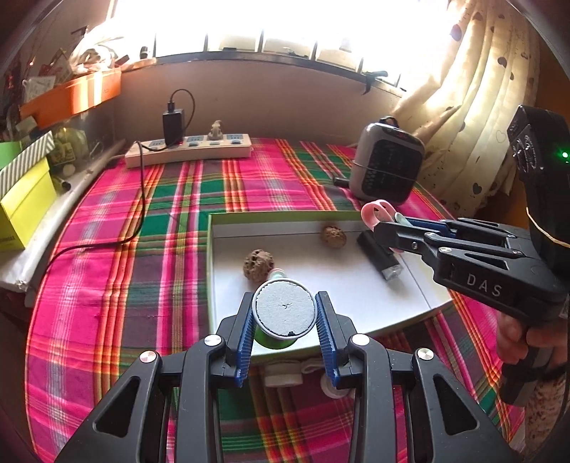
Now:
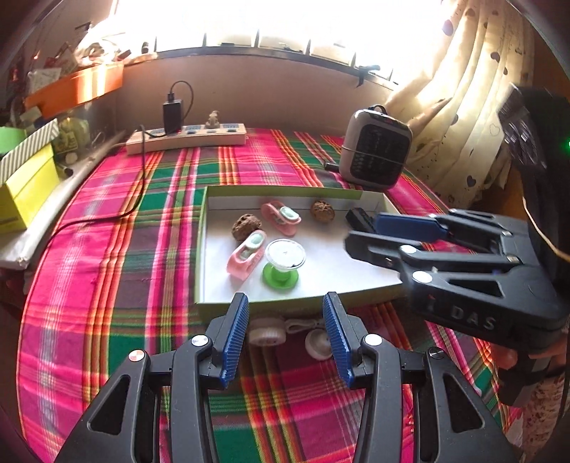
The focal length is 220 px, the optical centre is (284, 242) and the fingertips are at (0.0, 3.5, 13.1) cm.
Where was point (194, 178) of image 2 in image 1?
[197, 197]
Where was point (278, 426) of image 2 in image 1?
[294, 460]
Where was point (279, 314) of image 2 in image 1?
[295, 358]
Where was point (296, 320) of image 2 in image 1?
[312, 360]
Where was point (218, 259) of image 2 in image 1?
[228, 295]
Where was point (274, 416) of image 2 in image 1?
[290, 452]
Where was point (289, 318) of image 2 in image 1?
[304, 360]
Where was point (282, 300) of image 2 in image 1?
[298, 349]
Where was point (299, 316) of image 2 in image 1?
[314, 357]
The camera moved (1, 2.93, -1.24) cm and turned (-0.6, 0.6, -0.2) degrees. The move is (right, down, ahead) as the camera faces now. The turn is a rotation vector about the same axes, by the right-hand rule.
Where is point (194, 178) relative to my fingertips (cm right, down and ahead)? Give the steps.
Match in image 1: (197, 197)
Lens distortion: too large to triangulate
Depth ≈ 29.8 cm
Right of the camera ≈ -13.5 cm
Down from the camera ≈ -9.6 cm
Offset = (right, down, depth) - fingertips = (-13.5, -9.6, 29.8) - (0.0, 3.5, 13.1) = (-13.5, -13.1, 16.7) cm
Is that point where the fingertips would close? no
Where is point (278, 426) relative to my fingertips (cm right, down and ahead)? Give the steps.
Match in image 1: (294, 460)
Lens distortion: too large to triangulate
Depth ≈ 11.4 cm
Right of the camera ≈ -0.5 cm
Down from the camera ≈ 13.0 cm
Offset = (right, down, depth) - fingertips = (-0.5, 13.0, 11.4) - (0.0, 3.5, 13.1) = (-0.5, 9.5, -1.7) cm
Is that point where the fingertips would close? no
